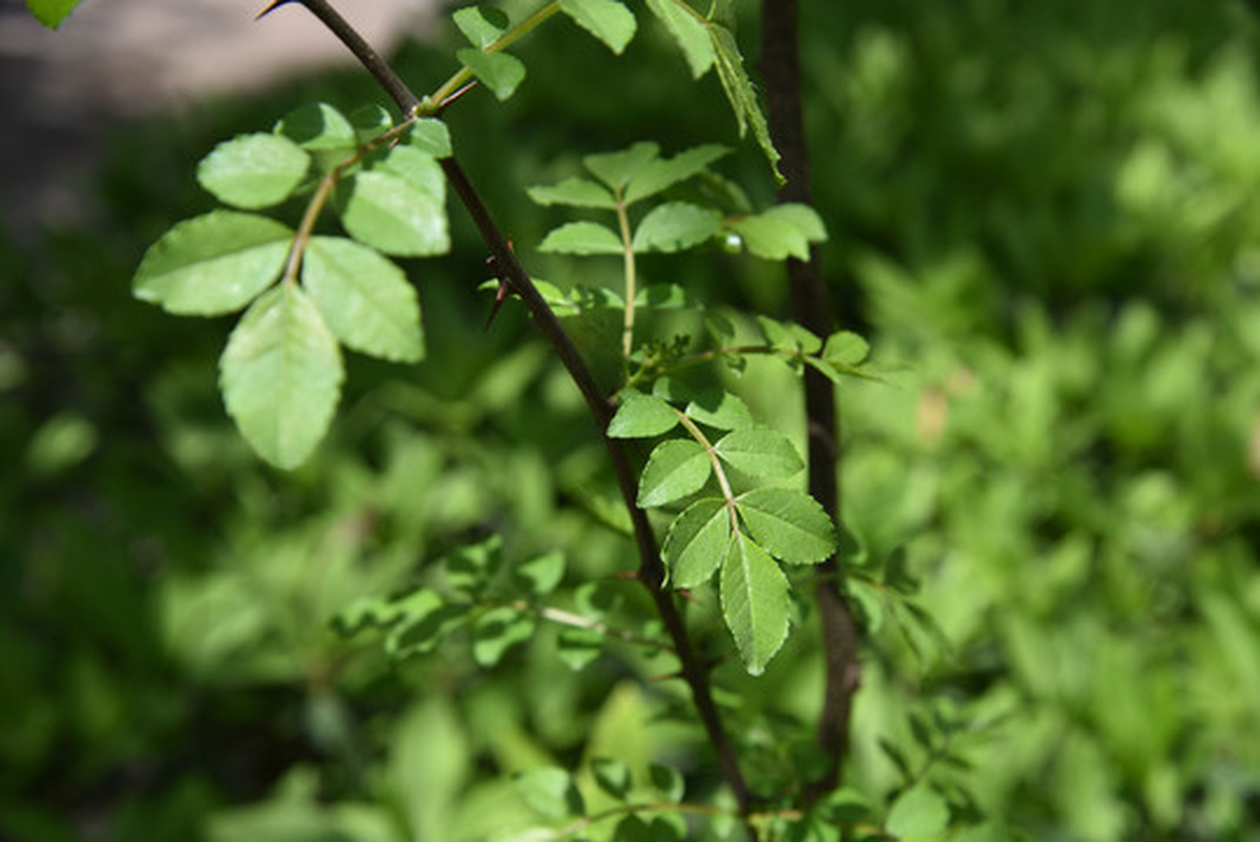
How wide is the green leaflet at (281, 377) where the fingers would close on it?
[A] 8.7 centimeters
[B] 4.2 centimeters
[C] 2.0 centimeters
C
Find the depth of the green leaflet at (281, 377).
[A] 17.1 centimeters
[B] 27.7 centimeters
B
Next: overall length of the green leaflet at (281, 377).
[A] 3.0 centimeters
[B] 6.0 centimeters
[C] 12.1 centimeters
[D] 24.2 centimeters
A
